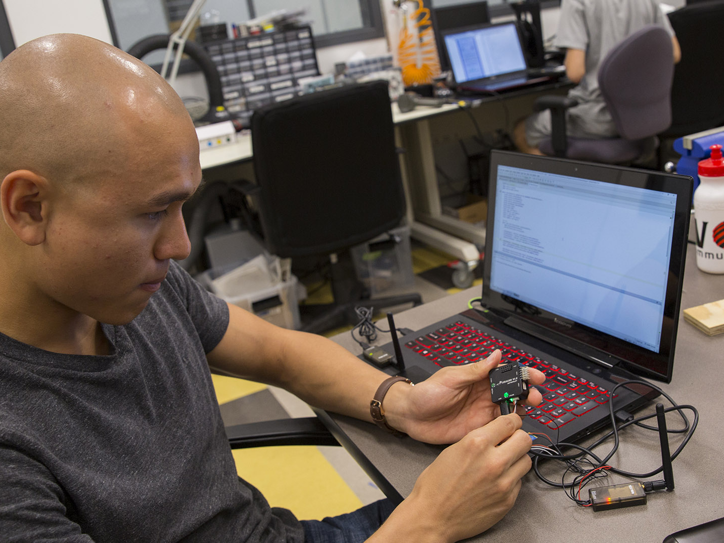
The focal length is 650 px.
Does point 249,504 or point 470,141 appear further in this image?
point 470,141

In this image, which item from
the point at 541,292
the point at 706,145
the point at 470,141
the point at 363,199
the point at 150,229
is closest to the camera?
the point at 150,229

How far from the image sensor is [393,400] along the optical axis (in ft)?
2.84

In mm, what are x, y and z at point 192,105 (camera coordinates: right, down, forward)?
(-756, -740, 2848)

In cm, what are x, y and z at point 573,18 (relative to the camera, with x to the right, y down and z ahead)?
(88, -106, 275)

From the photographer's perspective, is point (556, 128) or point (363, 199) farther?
point (556, 128)

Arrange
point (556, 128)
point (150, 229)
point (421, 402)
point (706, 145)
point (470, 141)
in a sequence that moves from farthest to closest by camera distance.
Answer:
point (470, 141), point (556, 128), point (706, 145), point (421, 402), point (150, 229)

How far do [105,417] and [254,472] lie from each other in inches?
49.4

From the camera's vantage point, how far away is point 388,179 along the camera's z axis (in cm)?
237

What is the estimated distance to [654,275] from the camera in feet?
2.73

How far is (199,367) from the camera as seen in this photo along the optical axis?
908 mm

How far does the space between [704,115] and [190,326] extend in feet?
9.49

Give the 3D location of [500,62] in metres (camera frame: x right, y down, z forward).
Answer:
(0.72, -1.09, 3.42)

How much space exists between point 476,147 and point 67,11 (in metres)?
2.37

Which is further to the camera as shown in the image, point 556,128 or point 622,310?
point 556,128

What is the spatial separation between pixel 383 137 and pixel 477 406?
1592mm

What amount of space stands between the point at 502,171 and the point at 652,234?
10.8 inches

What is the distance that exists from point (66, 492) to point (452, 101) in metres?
2.56

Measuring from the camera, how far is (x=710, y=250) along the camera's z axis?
3.70 ft

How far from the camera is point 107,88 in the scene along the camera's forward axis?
0.62 metres

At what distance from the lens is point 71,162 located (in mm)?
600

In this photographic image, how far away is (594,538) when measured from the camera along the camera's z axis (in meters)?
0.64

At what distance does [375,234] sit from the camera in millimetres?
2397
